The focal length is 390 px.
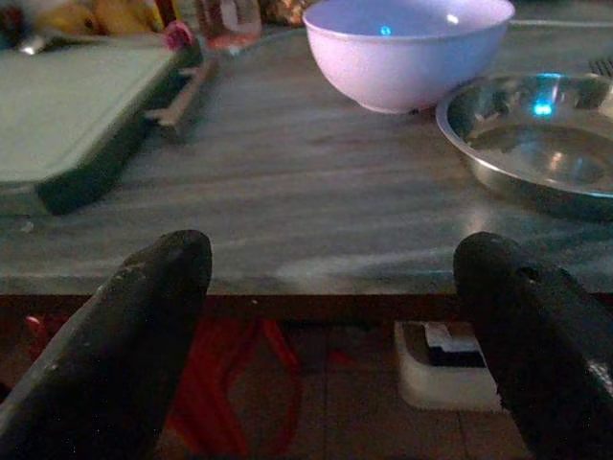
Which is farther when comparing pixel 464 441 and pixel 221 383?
pixel 464 441

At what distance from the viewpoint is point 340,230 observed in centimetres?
19.6

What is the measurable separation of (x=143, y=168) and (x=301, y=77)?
0.552 feet

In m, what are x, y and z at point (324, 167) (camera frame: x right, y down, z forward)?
(0.007, -0.038, 0.238)

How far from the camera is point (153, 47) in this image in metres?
0.38

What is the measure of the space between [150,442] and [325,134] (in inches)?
8.93

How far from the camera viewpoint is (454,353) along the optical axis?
68.4 centimetres

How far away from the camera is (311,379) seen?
0.89m

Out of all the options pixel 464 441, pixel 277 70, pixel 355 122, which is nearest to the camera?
pixel 355 122

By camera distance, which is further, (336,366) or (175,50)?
(336,366)

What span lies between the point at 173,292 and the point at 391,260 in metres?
0.12

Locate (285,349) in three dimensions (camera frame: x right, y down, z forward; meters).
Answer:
(-0.055, 0.248, 0.798)

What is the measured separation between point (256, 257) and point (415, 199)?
0.09 meters

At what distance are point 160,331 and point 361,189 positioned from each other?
0.17m

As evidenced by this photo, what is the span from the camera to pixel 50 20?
1.384 ft

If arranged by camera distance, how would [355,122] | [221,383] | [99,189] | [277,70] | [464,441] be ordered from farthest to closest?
[464,441] > [221,383] > [277,70] > [355,122] > [99,189]

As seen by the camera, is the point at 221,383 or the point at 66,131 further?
the point at 221,383

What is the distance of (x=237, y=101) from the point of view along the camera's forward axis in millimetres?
318

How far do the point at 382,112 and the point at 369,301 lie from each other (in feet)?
0.51

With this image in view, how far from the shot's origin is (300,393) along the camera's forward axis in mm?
813

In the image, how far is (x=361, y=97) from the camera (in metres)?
0.28

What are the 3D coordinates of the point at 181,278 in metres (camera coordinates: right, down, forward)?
(-0.027, 0.010, 0.081)

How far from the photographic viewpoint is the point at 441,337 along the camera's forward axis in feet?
2.25
